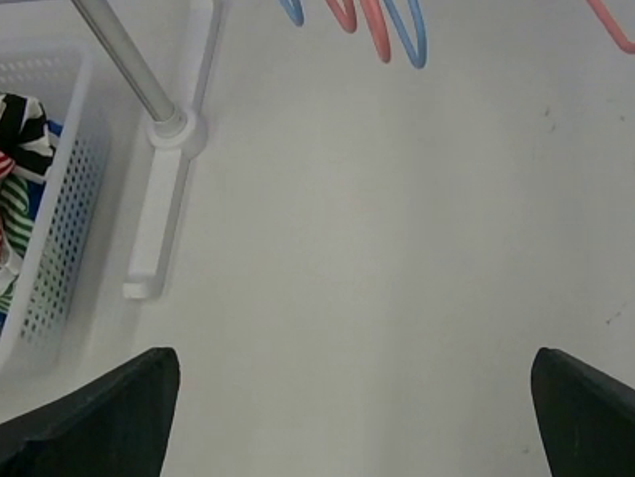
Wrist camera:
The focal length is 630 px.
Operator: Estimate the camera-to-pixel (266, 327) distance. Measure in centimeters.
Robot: Looks like 54.8 centimetres.
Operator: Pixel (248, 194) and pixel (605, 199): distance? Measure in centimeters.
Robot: Roughly 32.7 centimetres.
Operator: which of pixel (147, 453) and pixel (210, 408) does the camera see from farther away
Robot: The more distant is pixel (210, 408).
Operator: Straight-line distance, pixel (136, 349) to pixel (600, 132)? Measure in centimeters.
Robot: Close to 46.2 centimetres.
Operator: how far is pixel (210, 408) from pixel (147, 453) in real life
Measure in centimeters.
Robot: Close to 41.1 centimetres.
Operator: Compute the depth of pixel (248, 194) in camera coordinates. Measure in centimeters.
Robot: About 61.9 centimetres from the camera.
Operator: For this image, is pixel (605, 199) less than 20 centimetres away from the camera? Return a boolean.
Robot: false
